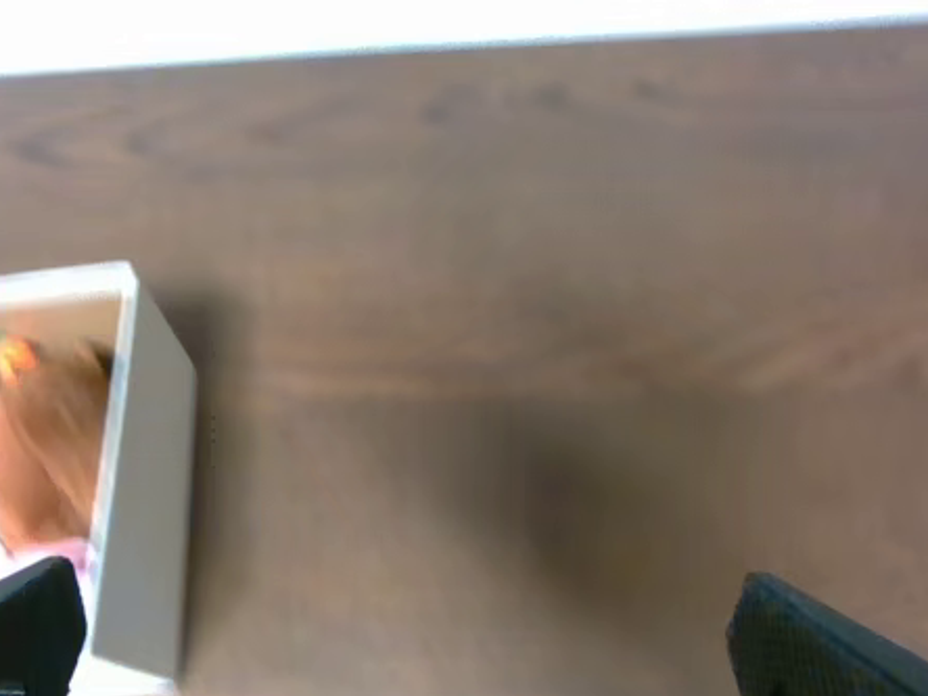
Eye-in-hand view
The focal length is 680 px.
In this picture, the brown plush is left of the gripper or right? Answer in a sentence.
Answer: To reach the brown plush, the hand has to go left.
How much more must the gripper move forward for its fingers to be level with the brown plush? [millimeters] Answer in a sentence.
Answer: Only counting the approach direction, the brown plush is forward of the fingertip plane by 201 millimeters.
